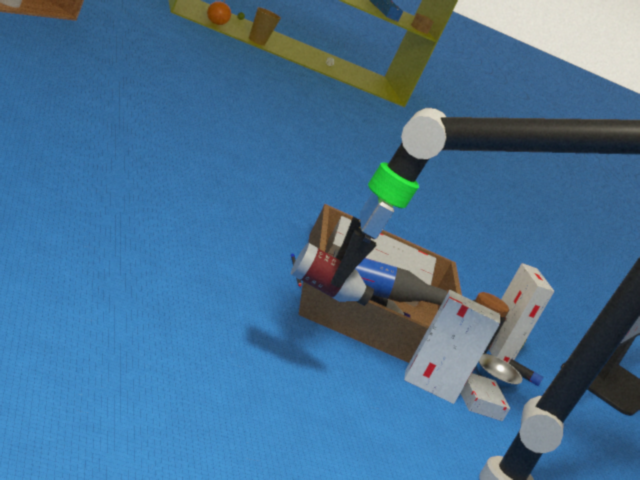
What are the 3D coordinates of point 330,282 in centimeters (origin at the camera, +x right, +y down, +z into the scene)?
(1.6, 6.3, 169.6)

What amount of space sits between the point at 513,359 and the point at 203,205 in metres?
0.67

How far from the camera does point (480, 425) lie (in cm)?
192.1

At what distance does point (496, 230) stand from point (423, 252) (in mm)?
688

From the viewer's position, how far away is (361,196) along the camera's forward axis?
9.018 ft

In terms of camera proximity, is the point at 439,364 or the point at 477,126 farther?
the point at 439,364

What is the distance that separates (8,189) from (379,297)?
679mm

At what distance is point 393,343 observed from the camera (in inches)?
78.94

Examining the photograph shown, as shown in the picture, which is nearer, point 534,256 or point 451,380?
point 451,380

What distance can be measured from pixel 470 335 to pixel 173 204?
0.64 metres

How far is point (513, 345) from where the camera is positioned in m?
2.19

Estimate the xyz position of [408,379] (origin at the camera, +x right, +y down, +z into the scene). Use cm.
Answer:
(15.0, 23.7, 194.5)

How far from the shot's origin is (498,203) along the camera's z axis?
3.25 m

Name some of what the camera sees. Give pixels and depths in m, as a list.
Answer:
- battery [526, 372]: 2.175 m

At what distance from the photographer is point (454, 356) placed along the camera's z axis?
192.1 cm

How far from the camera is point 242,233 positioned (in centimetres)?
221.2

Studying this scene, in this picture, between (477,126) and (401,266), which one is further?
(401,266)

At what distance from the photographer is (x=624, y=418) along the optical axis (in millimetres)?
2230
